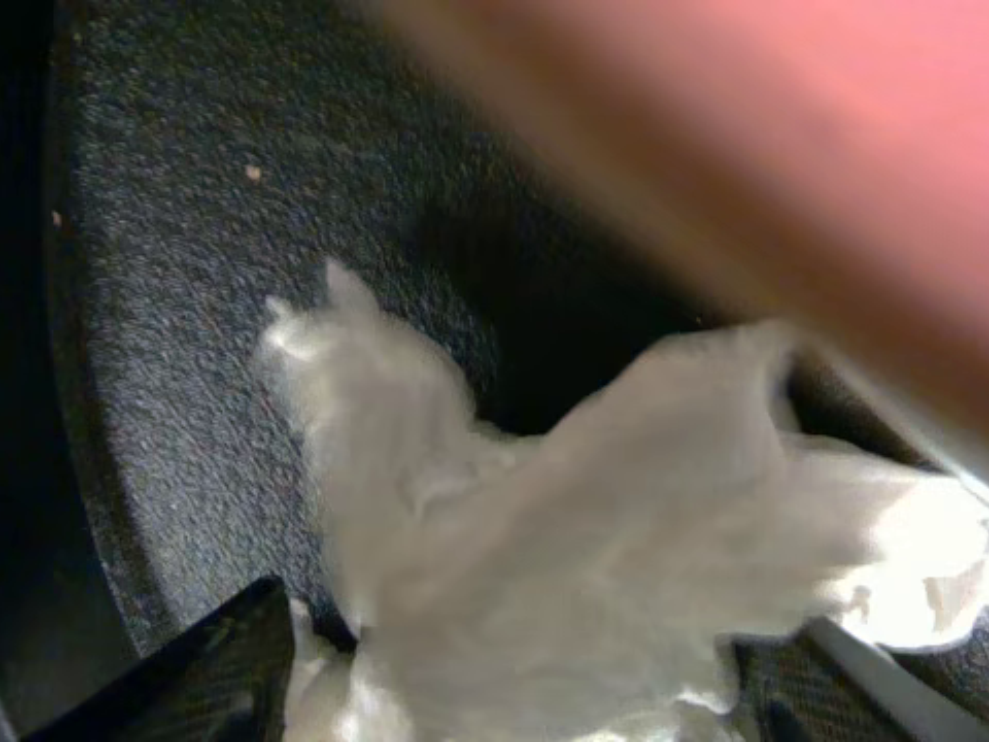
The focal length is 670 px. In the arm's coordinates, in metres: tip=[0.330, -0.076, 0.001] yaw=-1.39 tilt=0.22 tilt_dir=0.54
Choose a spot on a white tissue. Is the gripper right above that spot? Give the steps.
White tissue: at (553, 559)
Where the gripper would land: (512, 610)
Error right in the image ~ 0.006 m
Error up in the image ~ 0.014 m
Image right, in the arm's axes = (cos(yaw), sin(yaw)) = (cos(-1.39), sin(-1.39)) = (0.180, -0.984)
Image up, in the arm's axes = (-sin(yaw), cos(yaw)) = (0.984, 0.180)
Move = error right * image right + error up * image up = 0.006 * (0.180, -0.984) + 0.014 * (0.984, 0.180) = (0.015, -0.003) m
New position = tip + move = (0.330, -0.076) + (0.015, -0.003) = (0.345, -0.079) m
Length of the move = sqrt(0.015**2 + (-0.003)**2) = 0.015 m
Lined up (within 0.02 m)? 0.015 < 0.02, so yes
